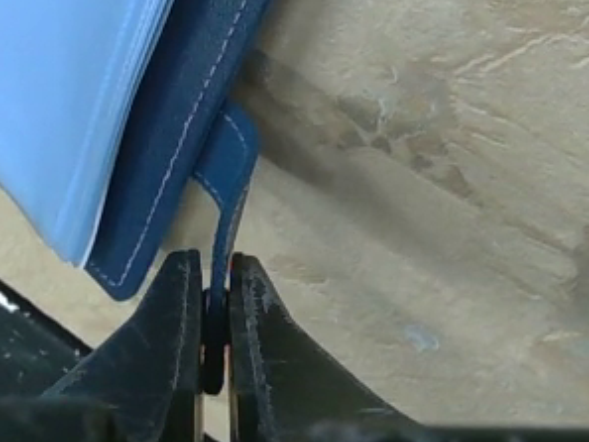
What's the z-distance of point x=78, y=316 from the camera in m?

0.225 metres

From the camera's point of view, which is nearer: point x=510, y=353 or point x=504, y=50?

Point x=504, y=50

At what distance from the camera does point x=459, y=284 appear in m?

0.168 metres

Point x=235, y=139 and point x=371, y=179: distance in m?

0.030 metres

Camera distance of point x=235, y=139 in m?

0.159 metres

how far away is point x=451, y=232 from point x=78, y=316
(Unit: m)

0.116 metres

